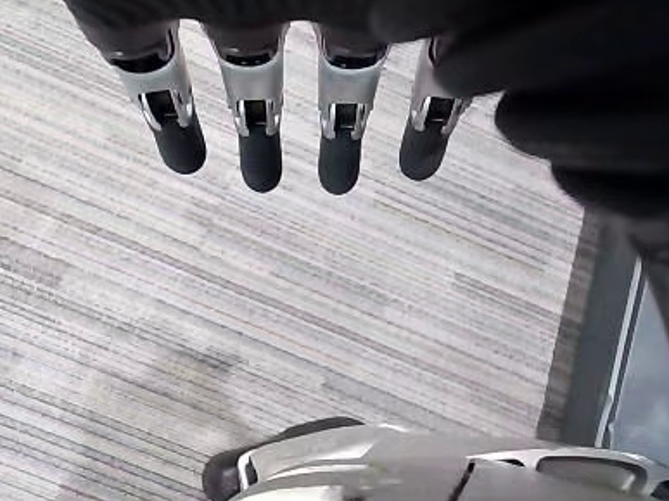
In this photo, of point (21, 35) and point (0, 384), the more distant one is point (21, 35).
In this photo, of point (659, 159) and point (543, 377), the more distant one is point (543, 377).
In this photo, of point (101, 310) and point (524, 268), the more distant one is point (524, 268).
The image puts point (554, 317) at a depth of 64.2 centimetres.
